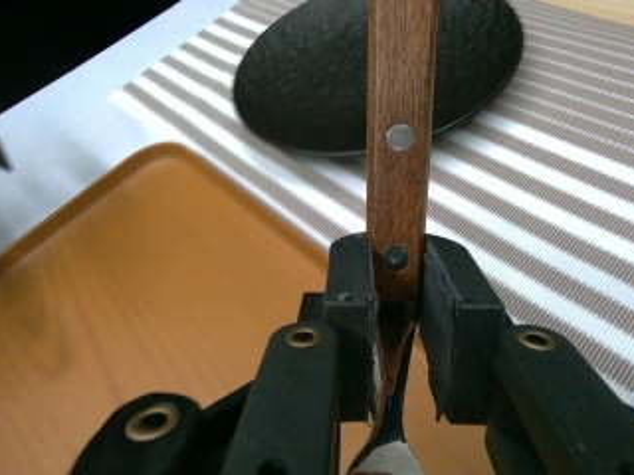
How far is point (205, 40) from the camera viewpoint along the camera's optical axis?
0.426 metres

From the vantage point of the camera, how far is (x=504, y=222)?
223mm

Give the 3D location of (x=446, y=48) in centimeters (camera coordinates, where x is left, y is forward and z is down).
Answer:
(-9.3, 30.0, -13.5)

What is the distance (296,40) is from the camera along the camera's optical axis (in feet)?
1.167

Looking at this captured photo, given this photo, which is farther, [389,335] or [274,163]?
[274,163]

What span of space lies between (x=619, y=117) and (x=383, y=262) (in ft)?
0.770

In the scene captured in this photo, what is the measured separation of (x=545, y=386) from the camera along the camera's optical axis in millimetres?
55

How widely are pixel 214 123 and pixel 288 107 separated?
6.9cm

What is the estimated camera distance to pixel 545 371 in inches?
2.28

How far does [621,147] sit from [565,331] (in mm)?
119

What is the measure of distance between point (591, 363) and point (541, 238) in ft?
0.215

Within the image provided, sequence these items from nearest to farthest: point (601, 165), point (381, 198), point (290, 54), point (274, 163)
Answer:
point (381, 198) → point (601, 165) → point (274, 163) → point (290, 54)

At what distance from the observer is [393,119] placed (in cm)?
8.5

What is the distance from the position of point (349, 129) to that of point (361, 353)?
22.6 centimetres

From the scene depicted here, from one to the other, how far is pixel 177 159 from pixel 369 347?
0.945ft

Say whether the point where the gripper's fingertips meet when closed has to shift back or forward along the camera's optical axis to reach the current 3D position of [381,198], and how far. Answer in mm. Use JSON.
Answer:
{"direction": "back", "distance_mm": 24}

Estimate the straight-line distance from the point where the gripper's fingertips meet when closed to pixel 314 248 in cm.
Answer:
12.7

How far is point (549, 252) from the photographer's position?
0.677ft

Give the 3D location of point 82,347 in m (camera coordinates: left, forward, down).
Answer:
(0.133, 0.256, 0.063)

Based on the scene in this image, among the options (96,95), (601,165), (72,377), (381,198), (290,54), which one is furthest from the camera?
(96,95)

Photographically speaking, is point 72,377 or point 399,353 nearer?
point 399,353

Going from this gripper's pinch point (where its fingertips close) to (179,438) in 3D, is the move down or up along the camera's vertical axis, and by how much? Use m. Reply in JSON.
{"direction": "down", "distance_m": 0.016}

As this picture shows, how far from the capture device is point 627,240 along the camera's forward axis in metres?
0.198

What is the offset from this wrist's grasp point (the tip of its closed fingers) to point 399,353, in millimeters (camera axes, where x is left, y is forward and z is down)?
(1, -22, 16)

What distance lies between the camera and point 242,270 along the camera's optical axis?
253 mm

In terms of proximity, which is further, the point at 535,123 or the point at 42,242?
the point at 42,242

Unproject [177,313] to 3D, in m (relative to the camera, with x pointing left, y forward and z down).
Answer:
(0.078, 0.249, 0.043)
